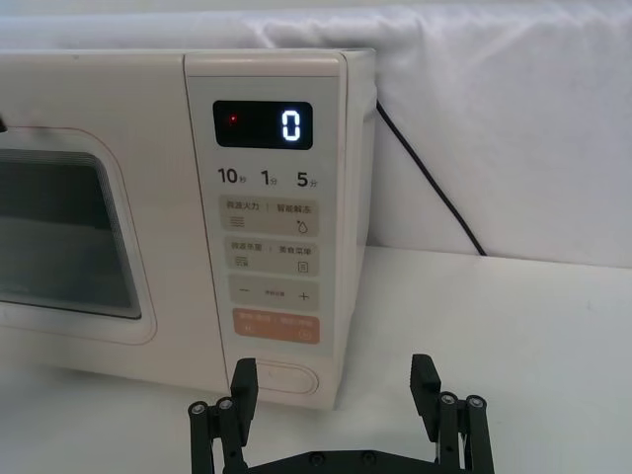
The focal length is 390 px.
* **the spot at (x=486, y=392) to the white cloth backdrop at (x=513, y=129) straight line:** 11.5 in.
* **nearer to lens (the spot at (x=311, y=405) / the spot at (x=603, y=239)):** The spot at (x=311, y=405).
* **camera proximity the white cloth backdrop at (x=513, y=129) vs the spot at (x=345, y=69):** The spot at (x=345, y=69).
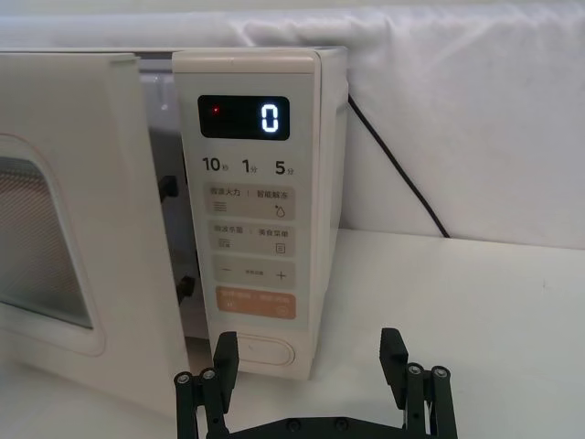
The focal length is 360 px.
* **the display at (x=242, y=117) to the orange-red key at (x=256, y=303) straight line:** 5.1 in.
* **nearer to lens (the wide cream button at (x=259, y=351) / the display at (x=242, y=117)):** The display.
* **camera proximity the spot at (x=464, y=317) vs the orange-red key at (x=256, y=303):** The orange-red key at (x=256, y=303).
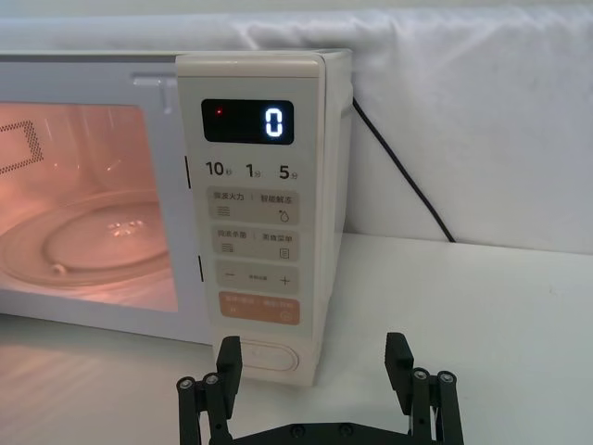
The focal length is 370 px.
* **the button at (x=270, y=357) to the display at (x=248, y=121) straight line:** 7.0 in.
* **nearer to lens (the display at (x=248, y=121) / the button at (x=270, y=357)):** The display.
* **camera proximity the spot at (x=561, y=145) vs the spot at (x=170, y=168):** The spot at (x=170, y=168).
